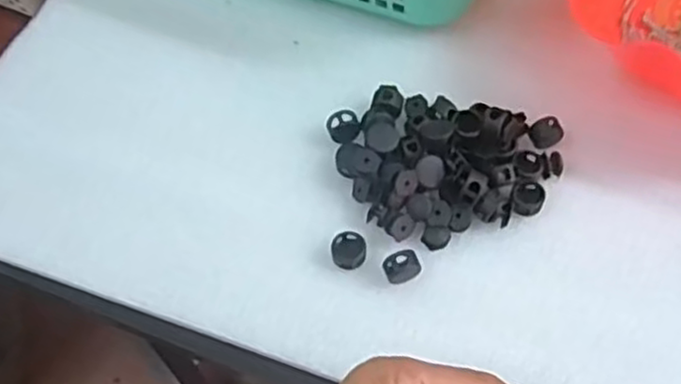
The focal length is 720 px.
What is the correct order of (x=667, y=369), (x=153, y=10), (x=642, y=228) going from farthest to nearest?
1. (x=153, y=10)
2. (x=642, y=228)
3. (x=667, y=369)

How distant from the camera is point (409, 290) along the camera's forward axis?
0.349 metres

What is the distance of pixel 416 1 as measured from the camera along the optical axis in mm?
409

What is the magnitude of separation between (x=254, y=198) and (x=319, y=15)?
129 millimetres

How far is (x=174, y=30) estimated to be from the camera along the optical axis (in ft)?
1.428

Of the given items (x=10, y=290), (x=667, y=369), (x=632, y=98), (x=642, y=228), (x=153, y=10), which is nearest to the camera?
(x=667, y=369)

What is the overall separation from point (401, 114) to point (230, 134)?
0.310 feet

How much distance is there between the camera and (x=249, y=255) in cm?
36.5

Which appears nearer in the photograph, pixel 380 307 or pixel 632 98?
pixel 380 307

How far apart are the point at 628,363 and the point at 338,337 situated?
13.5 centimetres

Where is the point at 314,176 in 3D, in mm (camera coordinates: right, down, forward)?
(-13, -8, 383)

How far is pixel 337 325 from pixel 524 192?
11.6 centimetres

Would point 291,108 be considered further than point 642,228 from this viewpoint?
Yes

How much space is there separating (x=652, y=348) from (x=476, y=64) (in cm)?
18.1

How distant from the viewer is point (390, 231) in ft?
1.169

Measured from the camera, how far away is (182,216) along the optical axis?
14.94 inches

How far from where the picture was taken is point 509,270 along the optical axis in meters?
0.354

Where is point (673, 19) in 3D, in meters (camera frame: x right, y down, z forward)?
(0.201, -0.104, 0.431)

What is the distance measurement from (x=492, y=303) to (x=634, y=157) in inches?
4.61

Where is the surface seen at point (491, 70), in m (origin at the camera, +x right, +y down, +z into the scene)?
(0.086, -0.069, 0.411)

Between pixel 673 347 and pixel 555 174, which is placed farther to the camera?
pixel 555 174

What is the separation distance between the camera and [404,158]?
0.366 metres

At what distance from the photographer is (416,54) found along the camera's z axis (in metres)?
0.419
